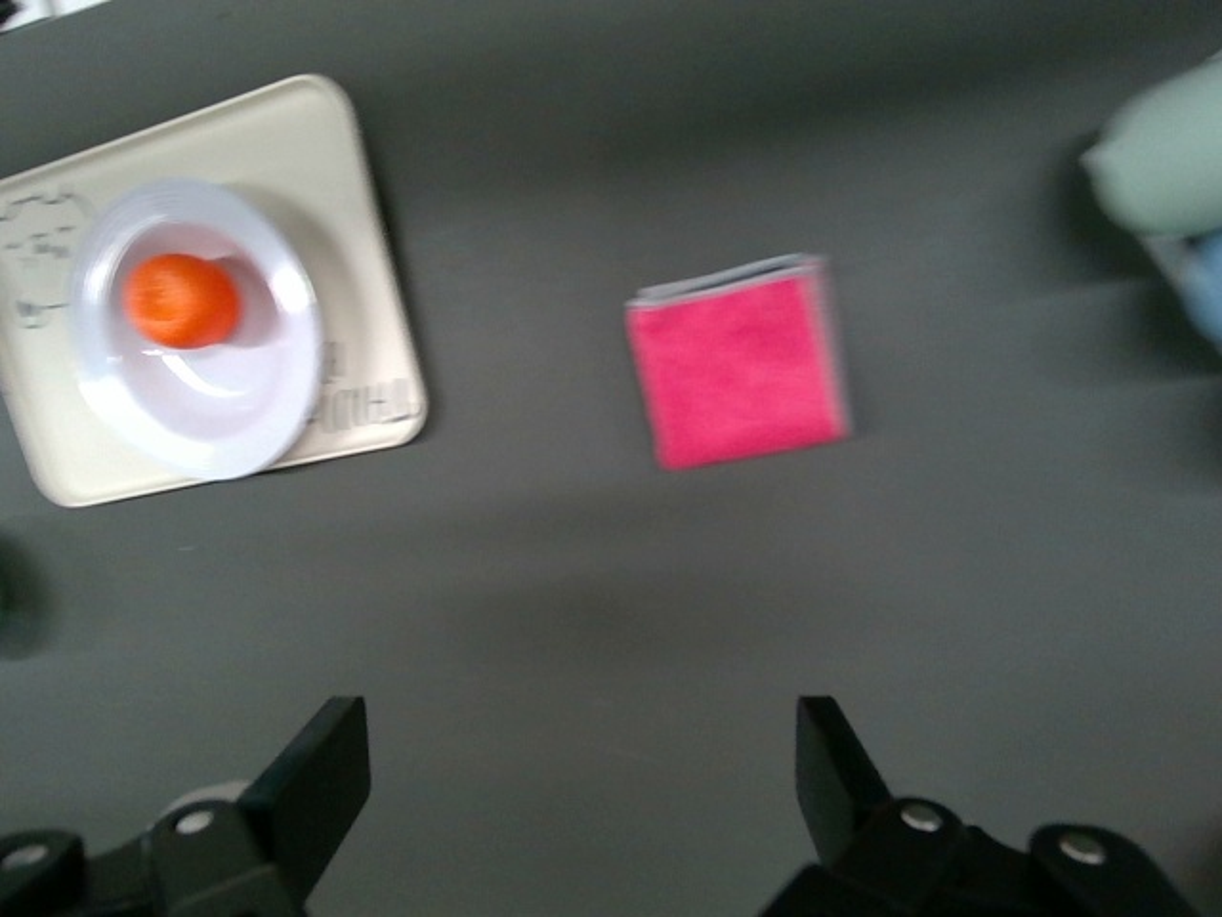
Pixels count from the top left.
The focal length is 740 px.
Q1. How much jaw opening does the orange near x=180, y=297 require?
A1. 8.2 cm

Q2. Estimate, in the real 3D scene, the distance from the orange near x=180, y=297 to the plate near x=222, y=409.
A2. 10.6 cm

